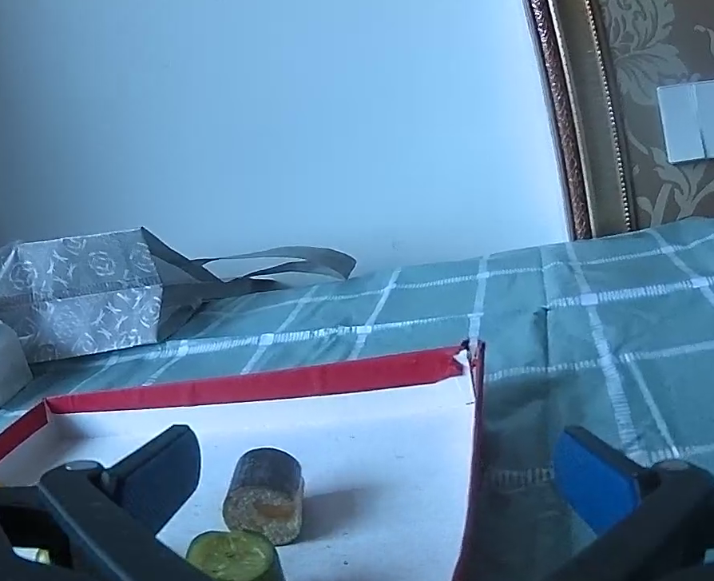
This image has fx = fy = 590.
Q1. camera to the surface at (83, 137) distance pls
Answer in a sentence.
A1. The surface at (83, 137) lies at roughly 0.860 m from the camera.

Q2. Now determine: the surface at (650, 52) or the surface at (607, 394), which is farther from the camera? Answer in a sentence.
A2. Looking at the surface at (650, 52) and the surface at (607, 394), the one further back is the surface at (650, 52).

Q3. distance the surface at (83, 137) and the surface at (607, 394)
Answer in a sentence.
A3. In the real scene, the surface at (83, 137) and the surface at (607, 394) are separated by 0.855 m, point to point.

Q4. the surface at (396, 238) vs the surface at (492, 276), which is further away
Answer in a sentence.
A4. Comparing the surface at (396, 238) with the surface at (492, 276), the object at greater depth is the surface at (396, 238).

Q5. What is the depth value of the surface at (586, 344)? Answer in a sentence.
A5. In camera coordinates, the surface at (586, 344) has a depth of 0.363 m.

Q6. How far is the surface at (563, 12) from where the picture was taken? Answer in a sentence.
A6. The surface at (563, 12) is at a depth of 0.578 m.

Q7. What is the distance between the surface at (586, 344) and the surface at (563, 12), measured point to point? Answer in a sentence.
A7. In the real scene, the surface at (586, 344) and the surface at (563, 12) are separated by 0.412 m, point to point.

